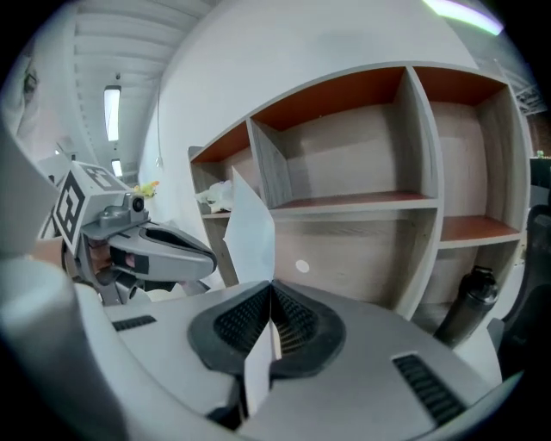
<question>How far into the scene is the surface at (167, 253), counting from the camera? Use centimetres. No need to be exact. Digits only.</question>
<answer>9</answer>
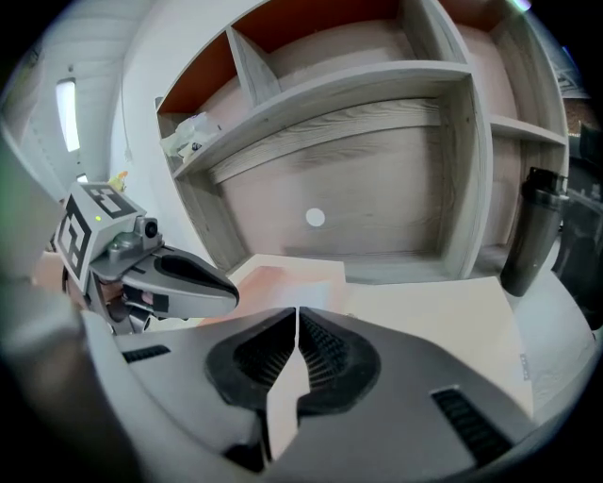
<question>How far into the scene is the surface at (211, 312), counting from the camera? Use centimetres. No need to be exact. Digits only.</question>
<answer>11</answer>
